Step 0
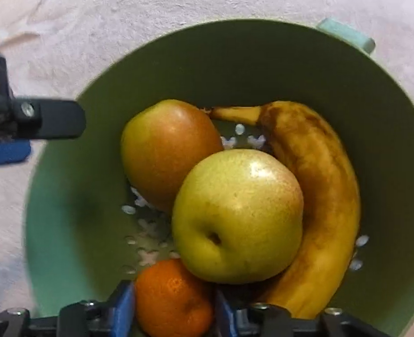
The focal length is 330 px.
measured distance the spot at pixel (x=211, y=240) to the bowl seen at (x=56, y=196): 0.094m.
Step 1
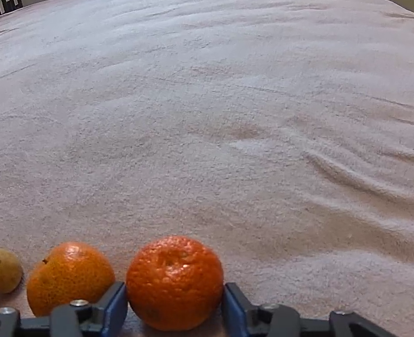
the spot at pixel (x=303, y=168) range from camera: 0.231m.
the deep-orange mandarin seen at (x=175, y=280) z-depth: 0.124m.
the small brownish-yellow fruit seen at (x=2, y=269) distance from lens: 0.166m.
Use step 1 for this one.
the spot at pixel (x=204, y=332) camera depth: 0.148m.
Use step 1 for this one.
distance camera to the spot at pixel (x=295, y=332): 0.079m.
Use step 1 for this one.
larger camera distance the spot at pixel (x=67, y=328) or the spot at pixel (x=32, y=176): The spot at pixel (x=32, y=176).
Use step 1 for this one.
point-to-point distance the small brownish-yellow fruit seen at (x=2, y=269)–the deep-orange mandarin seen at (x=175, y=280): 0.119m.
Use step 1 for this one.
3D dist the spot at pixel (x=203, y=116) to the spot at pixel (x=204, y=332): 0.196m.
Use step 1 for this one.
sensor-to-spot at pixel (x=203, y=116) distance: 0.298m.
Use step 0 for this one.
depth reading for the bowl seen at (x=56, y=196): 0.171m.
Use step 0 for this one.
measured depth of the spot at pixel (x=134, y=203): 0.222m.
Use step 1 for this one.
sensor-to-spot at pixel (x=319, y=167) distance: 0.231m.
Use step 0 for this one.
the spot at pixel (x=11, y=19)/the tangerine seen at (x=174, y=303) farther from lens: The spot at pixel (x=11, y=19).
